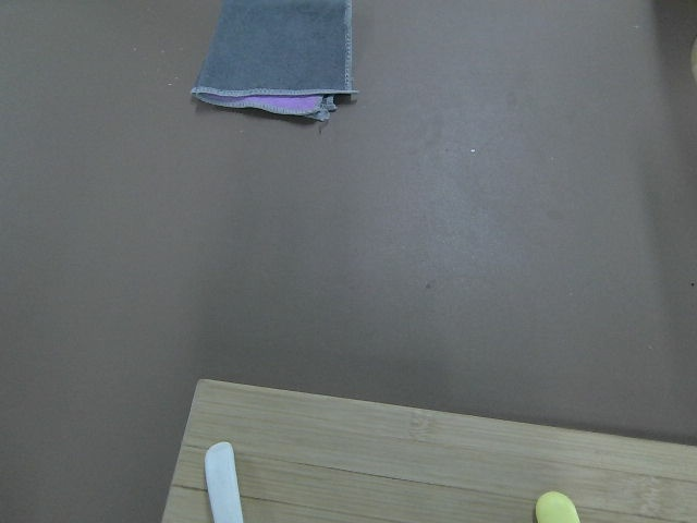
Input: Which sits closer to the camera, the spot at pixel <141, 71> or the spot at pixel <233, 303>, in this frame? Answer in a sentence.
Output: In the depth comparison of the spot at pixel <141, 71> and the spot at pixel <233, 303>, the closer one is the spot at pixel <233, 303>.
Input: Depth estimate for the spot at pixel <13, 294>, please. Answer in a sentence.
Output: Relative to the camera, the spot at pixel <13, 294> sits at a depth of 36.9 cm.
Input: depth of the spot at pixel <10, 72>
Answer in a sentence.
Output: From the viewpoint of this photo, the spot at pixel <10, 72> is 45.3 cm away.
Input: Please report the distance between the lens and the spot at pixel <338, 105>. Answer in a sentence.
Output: From the viewpoint of this photo, the spot at pixel <338, 105> is 42.6 cm away.
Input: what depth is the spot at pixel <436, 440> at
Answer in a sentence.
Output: The estimated depth of the spot at pixel <436, 440> from the camera is 30.2 cm.
